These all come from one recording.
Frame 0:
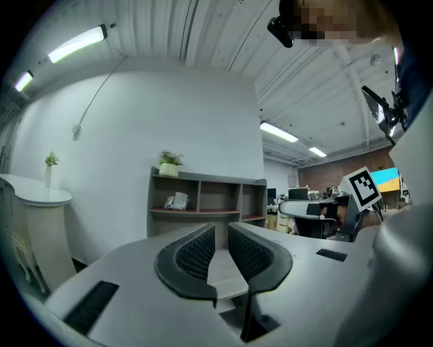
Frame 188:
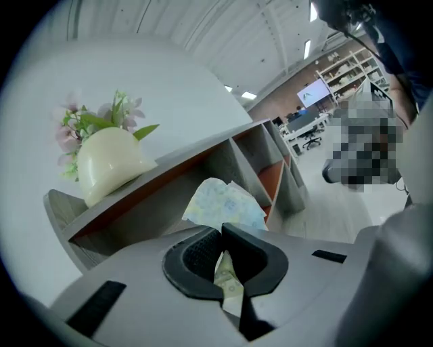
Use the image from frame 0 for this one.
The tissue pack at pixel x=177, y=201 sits 24.4 inches from the camera.
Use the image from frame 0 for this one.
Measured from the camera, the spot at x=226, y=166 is 34.6 inches away.
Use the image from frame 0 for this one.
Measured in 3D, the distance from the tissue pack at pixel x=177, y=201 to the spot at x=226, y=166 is 19.1 inches.
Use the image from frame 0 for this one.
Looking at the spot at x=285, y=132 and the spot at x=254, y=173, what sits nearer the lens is the spot at x=254, y=173.
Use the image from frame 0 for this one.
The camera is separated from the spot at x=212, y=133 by 35.0 inches.
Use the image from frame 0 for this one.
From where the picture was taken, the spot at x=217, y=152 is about 34.3 inches away.
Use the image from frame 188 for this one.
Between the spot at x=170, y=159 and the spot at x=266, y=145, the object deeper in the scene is the spot at x=266, y=145.
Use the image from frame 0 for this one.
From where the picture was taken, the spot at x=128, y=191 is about 23.5 inches away.
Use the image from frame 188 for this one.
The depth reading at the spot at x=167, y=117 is 11.8 inches.
